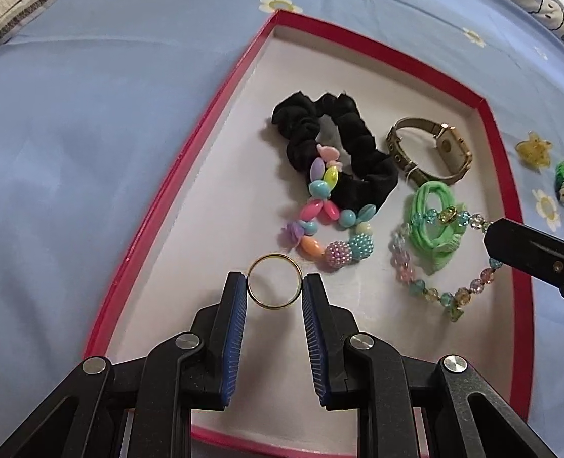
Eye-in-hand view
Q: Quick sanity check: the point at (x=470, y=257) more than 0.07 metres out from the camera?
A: yes
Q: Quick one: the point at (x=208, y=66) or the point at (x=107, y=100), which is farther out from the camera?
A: the point at (x=208, y=66)
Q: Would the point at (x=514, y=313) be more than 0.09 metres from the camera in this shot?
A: yes
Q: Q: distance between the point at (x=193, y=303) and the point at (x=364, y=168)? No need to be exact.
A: 0.12 metres
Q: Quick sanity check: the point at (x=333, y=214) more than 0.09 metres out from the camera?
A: yes
